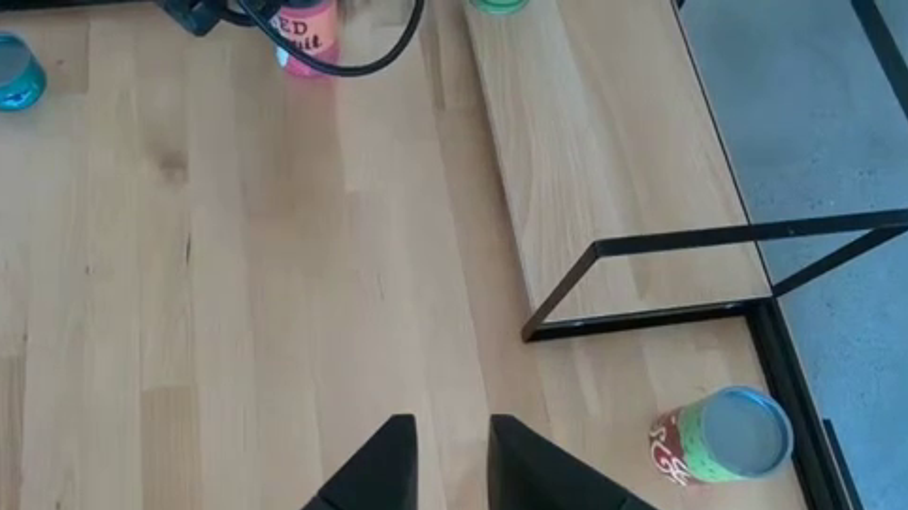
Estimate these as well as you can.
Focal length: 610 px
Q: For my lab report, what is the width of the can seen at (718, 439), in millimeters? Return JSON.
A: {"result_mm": 60}
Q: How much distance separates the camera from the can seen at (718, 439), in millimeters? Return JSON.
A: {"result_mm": 422}
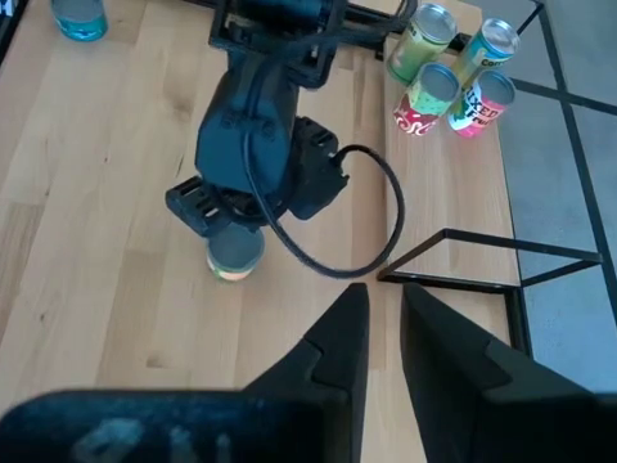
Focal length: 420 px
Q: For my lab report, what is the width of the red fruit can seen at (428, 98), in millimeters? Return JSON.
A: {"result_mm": 58}
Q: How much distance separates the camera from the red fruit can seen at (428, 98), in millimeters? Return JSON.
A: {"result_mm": 559}
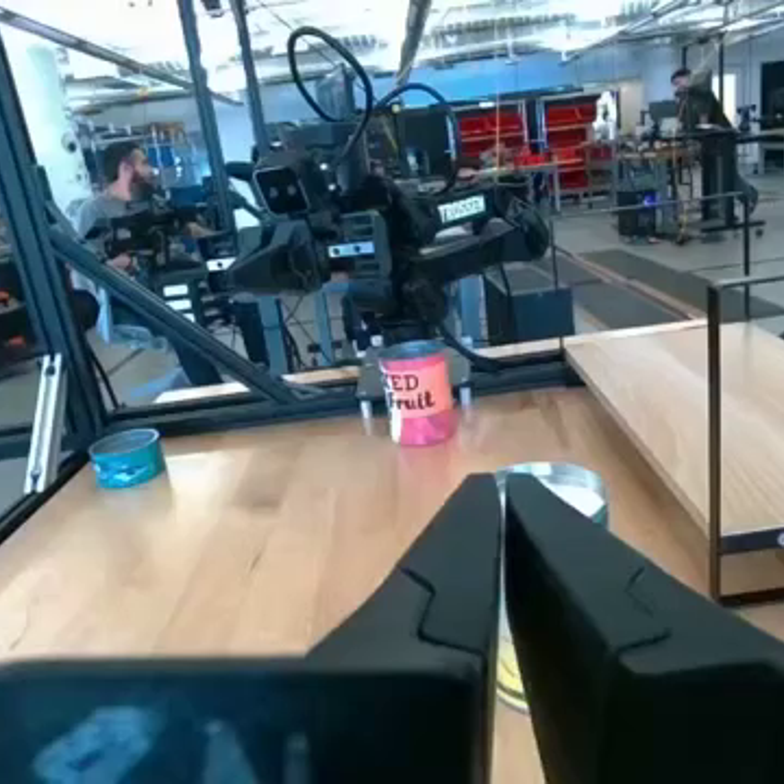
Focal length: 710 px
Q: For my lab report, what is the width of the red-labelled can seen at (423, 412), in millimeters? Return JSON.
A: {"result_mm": 61}
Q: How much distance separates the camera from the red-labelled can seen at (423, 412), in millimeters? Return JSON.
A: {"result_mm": 653}
